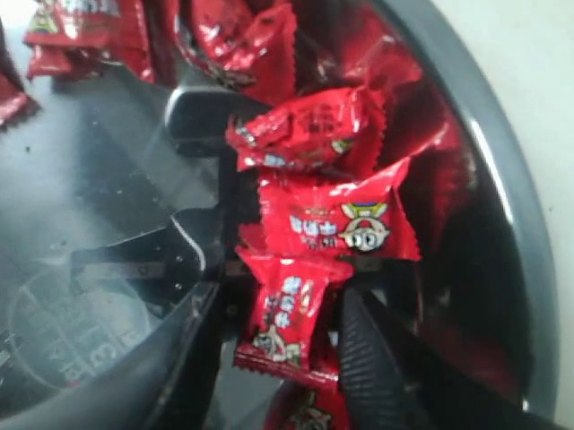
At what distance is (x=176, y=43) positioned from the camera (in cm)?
10.2

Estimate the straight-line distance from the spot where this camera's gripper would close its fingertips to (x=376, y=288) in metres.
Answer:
0.027

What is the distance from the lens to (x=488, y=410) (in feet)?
0.212

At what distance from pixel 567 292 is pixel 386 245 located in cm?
6.8

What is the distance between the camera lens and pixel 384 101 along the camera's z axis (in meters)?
0.101

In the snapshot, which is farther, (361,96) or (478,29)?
(478,29)

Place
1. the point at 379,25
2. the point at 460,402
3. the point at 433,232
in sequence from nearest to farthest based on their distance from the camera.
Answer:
the point at 460,402
the point at 379,25
the point at 433,232

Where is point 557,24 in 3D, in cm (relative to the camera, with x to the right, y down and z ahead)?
(7.5, -4.8, 12.4)

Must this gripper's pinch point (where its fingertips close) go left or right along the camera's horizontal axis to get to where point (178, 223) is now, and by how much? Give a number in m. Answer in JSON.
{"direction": "left", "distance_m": 0.029}

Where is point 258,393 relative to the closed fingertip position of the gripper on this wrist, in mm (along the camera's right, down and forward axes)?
(-7, 26, 11)

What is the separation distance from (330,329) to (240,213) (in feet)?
0.128

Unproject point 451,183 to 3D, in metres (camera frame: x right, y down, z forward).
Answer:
(0.037, -0.003, 0.099)

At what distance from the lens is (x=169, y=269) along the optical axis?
0.406 ft

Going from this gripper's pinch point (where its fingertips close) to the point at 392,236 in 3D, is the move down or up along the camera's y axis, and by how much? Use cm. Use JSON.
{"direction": "up", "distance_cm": 2.2}

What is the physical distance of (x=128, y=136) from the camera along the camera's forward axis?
11.7 cm

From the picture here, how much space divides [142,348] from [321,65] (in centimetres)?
7.4

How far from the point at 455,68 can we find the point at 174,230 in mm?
81

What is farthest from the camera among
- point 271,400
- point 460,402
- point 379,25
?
point 271,400

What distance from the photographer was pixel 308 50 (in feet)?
0.343

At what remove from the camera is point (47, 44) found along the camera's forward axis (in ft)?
0.318

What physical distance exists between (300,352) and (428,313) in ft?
0.124

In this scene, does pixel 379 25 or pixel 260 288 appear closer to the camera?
pixel 379 25

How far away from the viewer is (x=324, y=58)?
105 millimetres

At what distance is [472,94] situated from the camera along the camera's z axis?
8.6 centimetres

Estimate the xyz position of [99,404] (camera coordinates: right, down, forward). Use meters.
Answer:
(-0.026, 0.030, 0.063)

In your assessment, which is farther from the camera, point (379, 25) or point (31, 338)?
point (31, 338)

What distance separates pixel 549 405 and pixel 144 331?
10.2 cm
